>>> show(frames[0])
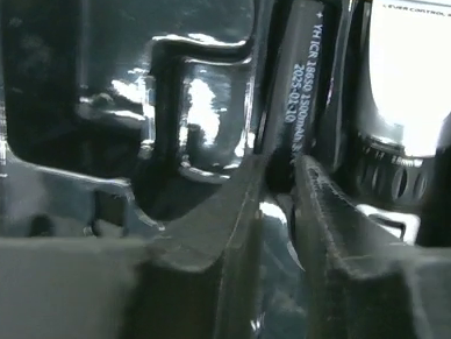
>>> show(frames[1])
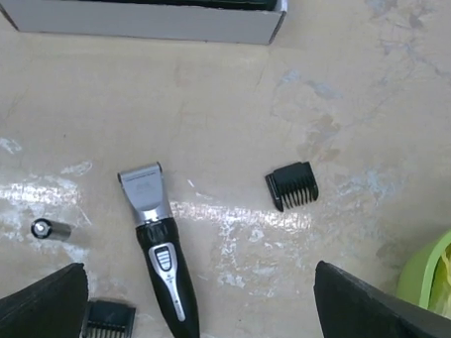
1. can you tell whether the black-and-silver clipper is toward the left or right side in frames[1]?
Left
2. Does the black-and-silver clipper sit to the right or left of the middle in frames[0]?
Right
